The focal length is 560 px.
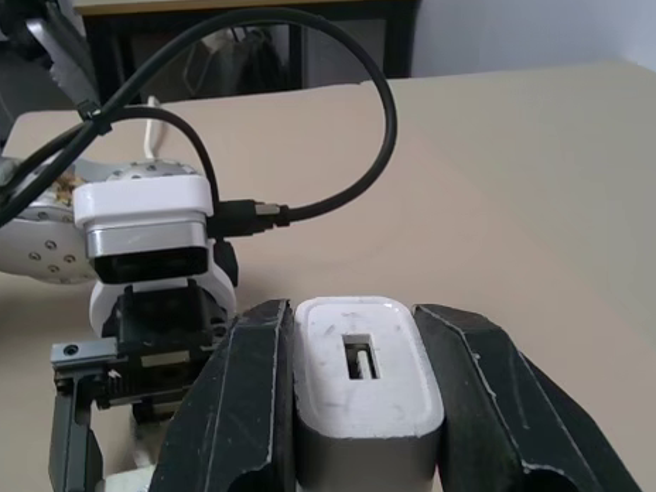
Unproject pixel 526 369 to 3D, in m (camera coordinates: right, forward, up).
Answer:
(0.025, 0.071, -0.016)

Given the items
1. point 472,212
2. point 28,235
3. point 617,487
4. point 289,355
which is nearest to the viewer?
point 617,487

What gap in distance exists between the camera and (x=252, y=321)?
0.273ft

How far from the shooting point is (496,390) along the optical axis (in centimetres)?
6.8

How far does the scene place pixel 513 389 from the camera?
2.67 inches

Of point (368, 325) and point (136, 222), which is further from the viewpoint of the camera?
point (136, 222)

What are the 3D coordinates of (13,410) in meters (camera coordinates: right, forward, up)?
(-0.157, 0.270, -0.082)

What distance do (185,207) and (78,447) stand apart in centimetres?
9.4

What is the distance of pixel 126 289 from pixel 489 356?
0.629 ft

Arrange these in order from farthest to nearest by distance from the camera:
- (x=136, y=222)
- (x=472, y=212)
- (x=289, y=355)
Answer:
(x=472, y=212)
(x=136, y=222)
(x=289, y=355)

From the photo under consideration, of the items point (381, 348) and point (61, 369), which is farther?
point (61, 369)

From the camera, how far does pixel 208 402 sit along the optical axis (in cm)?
6.6

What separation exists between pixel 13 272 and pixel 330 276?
183 mm

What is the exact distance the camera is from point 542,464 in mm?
60

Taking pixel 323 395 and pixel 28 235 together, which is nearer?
pixel 323 395

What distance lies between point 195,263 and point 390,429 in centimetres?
14.9

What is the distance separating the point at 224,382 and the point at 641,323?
0.334 m

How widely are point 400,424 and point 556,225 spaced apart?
0.389m

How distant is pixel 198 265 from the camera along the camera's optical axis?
0.213 m

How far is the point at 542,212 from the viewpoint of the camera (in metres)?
0.444

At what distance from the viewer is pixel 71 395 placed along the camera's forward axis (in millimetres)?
210

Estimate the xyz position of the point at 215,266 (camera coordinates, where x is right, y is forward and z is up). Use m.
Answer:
(-0.051, 0.254, -0.009)

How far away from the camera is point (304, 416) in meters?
0.077
